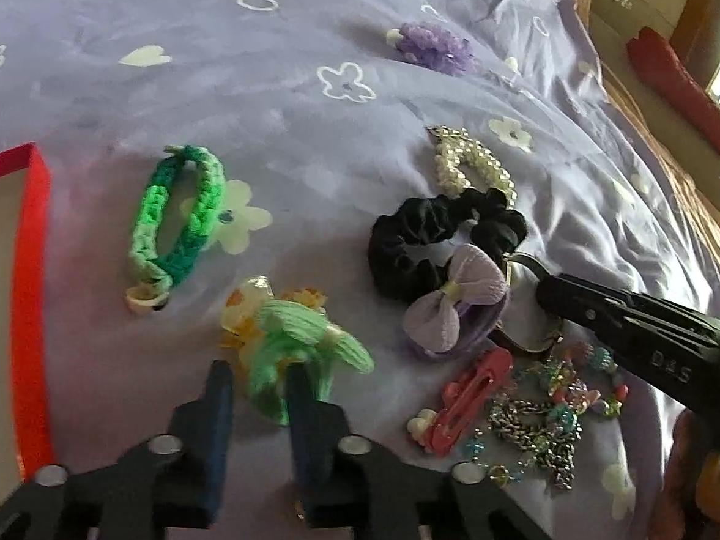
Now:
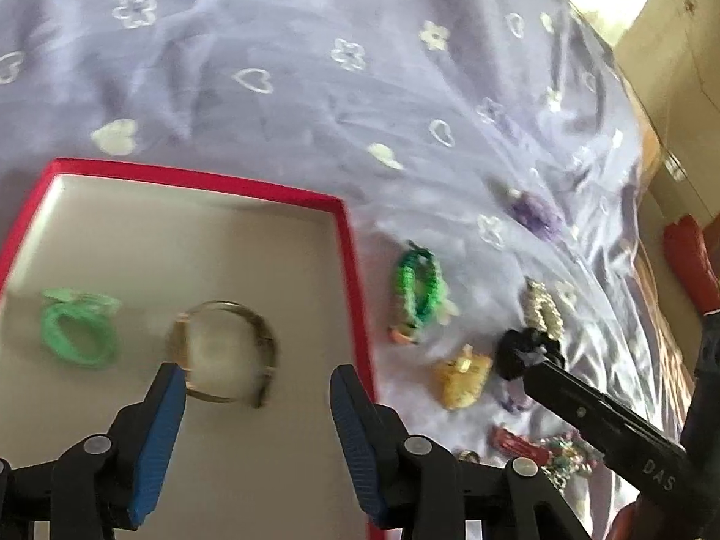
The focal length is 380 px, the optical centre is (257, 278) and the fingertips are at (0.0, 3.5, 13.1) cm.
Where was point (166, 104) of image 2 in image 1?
out of view
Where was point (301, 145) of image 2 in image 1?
[29, 100]
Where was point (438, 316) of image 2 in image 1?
[224, 242]
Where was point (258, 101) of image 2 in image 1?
out of view
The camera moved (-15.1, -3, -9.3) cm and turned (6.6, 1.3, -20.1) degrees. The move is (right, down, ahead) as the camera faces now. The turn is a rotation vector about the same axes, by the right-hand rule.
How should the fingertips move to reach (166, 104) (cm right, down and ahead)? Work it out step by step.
Same point in image 1: out of view, so can't triangulate
Estimated depth ≈ 29.4 cm
Right of the camera ≈ -7.8 cm
Down from the camera ≈ -14.9 cm
From the fingertips = (right, down, depth) - fingertips = (-7.8, -14.9, 29.4) - (0.0, 3.5, 13.1) = (-7.8, -18.4, 16.3) cm
Between the fingers? no
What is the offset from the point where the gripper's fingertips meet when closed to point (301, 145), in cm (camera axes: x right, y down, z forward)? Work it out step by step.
Same point in image 1: (29, 100)
Lens distortion: too large to triangulate
Estimated depth ≈ 30.6 cm
Right of the camera ≈ 3.8 cm
Down from the camera ≈ -11.3 cm
From the fingertips = (right, down, depth) - fingertips = (3.8, -11.3, 30.6) - (0.0, 3.5, 13.1) = (3.8, -14.8, 17.5) cm
Between the fingers? no
